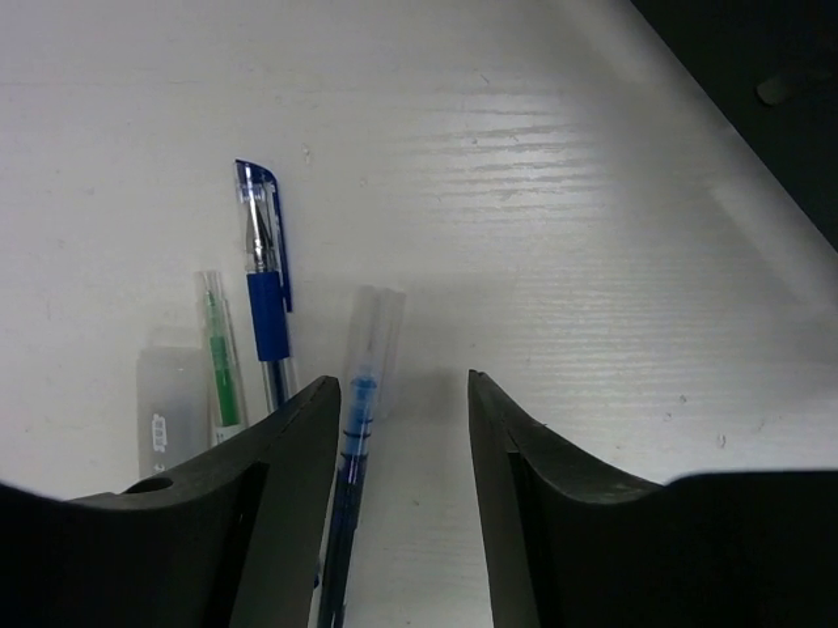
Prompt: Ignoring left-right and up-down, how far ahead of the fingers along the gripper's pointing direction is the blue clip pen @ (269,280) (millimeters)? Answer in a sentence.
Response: The approach depth from the fingertips to the blue clip pen @ (269,280) is about 38 millimeters.

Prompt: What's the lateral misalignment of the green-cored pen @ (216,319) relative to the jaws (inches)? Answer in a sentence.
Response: I need to move sideways to line up with the green-cored pen @ (216,319), and the move is 2.6 inches left.

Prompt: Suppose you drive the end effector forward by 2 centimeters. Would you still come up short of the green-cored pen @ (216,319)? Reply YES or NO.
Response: YES.

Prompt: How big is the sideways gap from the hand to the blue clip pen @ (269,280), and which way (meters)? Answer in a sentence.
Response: The lateral move that lines the hand up with the blue clip pen @ (269,280) is 0.045 meters left.

